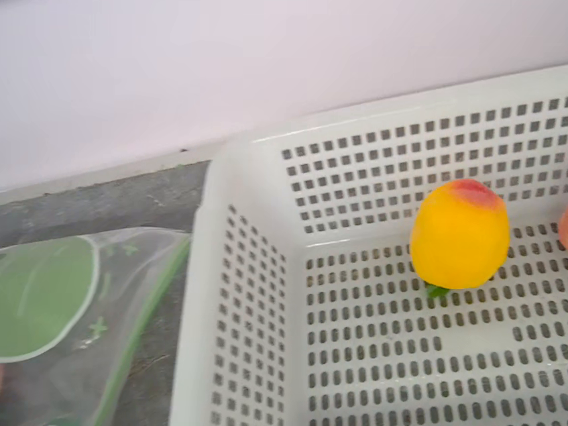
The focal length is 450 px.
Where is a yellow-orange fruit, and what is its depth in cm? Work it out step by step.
Position in the image: (460, 235)
Edge pixels: (411, 234), (509, 234)
Size in the image = 509 - 411 = 98 px
True size ≈ 6.4 cm
Depth = focal length × true size / size in the image = 450 × 6.4 / 98 = 29.4 cm
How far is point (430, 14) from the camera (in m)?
0.38
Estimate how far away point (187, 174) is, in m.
0.47
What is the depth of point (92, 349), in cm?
30.6
